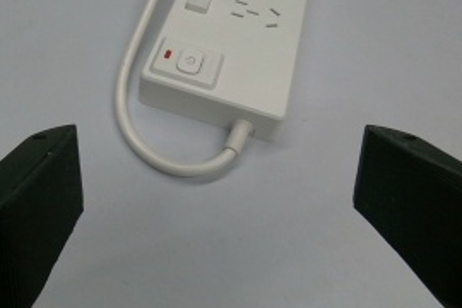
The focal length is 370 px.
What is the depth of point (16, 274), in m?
0.070
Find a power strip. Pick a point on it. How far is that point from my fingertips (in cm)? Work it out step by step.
Where the fingertips would meet: pixel (226, 168), depth ≈ 11.4 cm
Power strip: pixel (235, 33), depth ≈ 23.2 cm
Ahead = object depth - fingertip depth = 23.2 - 11.4 = 11.8 cm
Right of the fingertips ≈ 1.5 cm
Down from the fingertips ≈ -7.7 cm
Total distance = √(ahead² + right² + down²) = √(11.8² + 1.5² + (-7.7)²) = 14.2 cm
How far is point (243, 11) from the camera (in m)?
0.243
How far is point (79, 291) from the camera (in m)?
0.171
